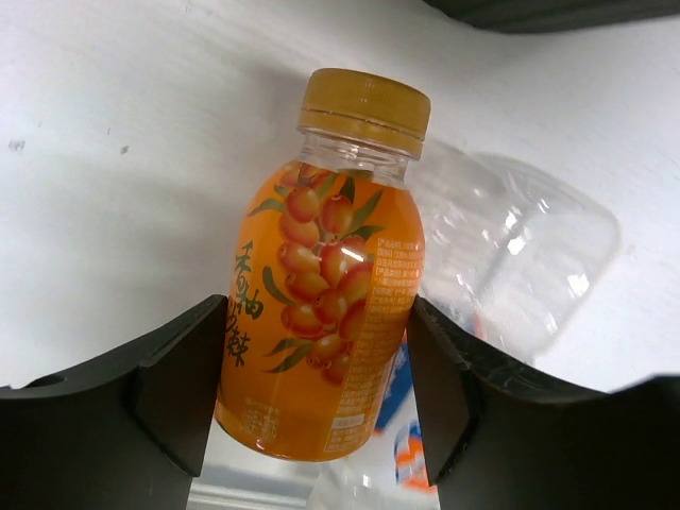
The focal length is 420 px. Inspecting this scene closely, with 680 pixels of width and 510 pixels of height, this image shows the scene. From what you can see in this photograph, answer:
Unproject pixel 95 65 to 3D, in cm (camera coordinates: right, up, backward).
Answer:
(-9.1, 7.4, -15.8)

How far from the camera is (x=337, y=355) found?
0.377 ft

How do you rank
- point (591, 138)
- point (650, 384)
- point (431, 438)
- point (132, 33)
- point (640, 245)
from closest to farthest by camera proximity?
point (650, 384) < point (431, 438) < point (132, 33) < point (591, 138) < point (640, 245)

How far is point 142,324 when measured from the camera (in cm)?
19.6

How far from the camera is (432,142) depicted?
7.52 inches

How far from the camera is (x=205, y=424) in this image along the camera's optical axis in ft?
0.40

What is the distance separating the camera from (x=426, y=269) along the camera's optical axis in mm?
212

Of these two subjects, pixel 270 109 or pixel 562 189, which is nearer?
pixel 270 109

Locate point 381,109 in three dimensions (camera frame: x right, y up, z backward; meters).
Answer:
(0.014, 0.040, -0.113)

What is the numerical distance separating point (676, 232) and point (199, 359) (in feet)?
0.86

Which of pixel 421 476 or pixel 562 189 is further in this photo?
pixel 562 189

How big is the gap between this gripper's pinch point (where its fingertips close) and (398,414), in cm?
5.2

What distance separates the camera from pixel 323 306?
11.2 cm

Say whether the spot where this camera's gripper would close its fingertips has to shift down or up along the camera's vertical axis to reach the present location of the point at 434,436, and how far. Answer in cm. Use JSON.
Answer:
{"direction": "down", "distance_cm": 2.9}

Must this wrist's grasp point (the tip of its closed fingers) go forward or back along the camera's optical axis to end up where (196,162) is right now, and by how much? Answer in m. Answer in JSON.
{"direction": "forward", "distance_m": 0.026}

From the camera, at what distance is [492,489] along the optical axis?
0.07 m

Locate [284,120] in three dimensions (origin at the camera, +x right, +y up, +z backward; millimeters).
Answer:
(-20, 59, -177)

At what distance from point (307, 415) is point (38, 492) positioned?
68mm

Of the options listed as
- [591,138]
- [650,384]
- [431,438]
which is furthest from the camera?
[591,138]

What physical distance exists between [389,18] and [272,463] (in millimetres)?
234

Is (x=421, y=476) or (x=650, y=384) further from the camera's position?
(x=421, y=476)

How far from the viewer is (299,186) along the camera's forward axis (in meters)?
0.12

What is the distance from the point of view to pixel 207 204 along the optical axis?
18.3 centimetres

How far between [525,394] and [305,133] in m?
0.09

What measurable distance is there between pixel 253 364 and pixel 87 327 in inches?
4.67

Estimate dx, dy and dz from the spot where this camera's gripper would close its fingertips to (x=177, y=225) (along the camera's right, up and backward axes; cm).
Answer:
(-6.3, 3.1, -3.4)

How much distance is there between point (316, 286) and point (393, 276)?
22mm
